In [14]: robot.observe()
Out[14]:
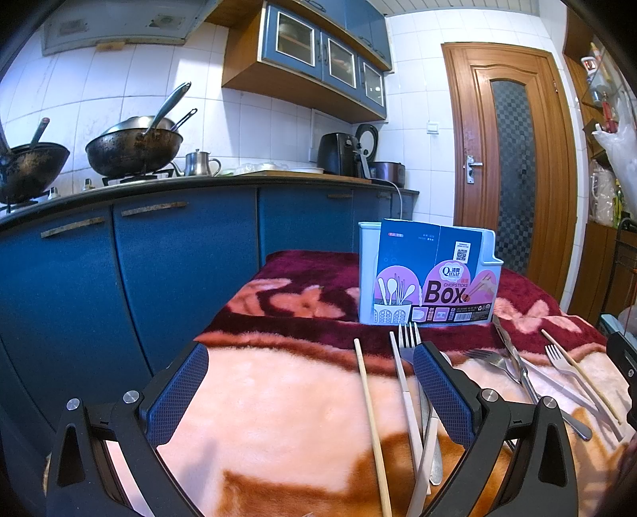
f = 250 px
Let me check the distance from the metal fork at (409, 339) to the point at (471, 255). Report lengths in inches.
about 4.6 inches
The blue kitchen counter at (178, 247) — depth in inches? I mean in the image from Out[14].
about 19.5 inches
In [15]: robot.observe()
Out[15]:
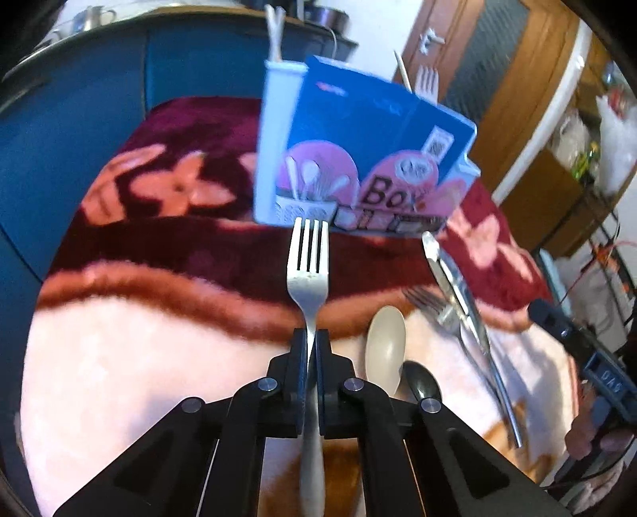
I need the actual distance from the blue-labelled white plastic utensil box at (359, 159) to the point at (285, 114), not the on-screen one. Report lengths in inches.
about 2.1 inches
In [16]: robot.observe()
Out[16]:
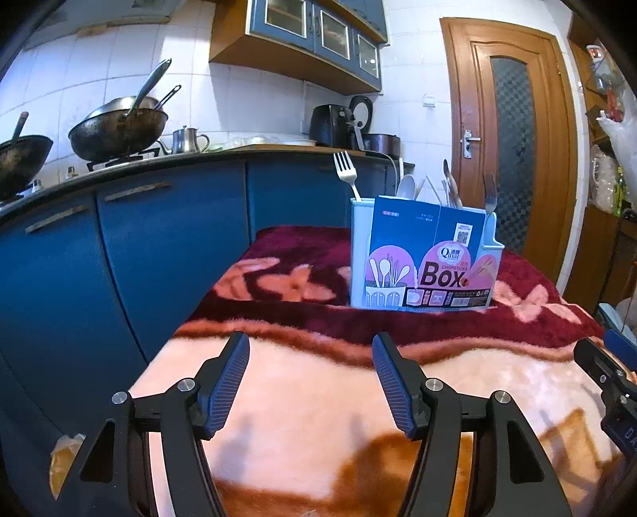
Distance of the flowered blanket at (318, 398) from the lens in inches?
about 6.2 inches
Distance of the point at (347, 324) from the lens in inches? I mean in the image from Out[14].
about 10.6 inches
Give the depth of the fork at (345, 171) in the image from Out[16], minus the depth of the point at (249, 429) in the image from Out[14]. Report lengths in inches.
6.6 inches
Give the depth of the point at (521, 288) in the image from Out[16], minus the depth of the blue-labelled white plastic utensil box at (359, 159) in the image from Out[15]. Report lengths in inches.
6.2 inches
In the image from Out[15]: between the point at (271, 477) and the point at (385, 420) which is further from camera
the point at (271, 477)
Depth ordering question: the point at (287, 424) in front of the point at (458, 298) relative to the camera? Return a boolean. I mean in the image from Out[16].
true
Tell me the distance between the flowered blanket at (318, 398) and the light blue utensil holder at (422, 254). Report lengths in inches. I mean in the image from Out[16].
about 6.5 inches
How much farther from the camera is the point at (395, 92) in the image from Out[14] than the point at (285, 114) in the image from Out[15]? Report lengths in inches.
48.2 inches
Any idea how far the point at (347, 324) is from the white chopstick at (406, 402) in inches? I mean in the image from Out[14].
about 4.9 inches
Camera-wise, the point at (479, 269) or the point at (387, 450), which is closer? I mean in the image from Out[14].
the point at (387, 450)
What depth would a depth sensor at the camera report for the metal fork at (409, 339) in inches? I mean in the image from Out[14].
about 9.0 inches
